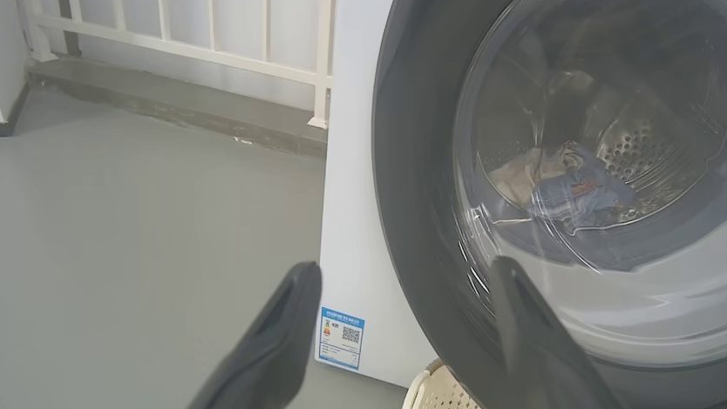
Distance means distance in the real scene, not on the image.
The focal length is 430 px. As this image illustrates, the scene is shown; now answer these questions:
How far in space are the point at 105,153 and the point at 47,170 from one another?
0.133m

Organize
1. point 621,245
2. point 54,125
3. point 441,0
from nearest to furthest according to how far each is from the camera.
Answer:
1. point 441,0
2. point 621,245
3. point 54,125

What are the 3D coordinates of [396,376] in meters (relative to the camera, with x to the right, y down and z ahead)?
(0.048, 0.247, 0.610)

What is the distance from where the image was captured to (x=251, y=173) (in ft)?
3.758

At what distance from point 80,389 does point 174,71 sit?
100.6 centimetres

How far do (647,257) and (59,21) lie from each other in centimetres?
156.6

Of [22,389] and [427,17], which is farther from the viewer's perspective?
[22,389]

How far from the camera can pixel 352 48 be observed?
0.418 metres

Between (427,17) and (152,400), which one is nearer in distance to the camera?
(427,17)

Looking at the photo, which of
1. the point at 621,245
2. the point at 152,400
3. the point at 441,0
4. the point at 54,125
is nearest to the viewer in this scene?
the point at 441,0

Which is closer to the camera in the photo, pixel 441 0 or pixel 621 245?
pixel 441 0

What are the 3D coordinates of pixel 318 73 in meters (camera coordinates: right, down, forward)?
(-0.116, -0.345, 1.134)

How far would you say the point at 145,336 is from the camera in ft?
2.304

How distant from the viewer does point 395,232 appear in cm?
45.2

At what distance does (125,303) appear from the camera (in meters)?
0.759

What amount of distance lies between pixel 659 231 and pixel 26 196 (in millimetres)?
1196

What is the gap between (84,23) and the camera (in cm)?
126.4

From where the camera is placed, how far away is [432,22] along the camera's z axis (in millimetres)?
353

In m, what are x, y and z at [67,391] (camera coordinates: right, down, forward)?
(-0.397, 0.252, 0.611)

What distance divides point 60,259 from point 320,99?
0.680m

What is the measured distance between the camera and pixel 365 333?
594 millimetres

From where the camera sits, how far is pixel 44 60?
1.365 m

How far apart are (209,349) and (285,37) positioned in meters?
0.786
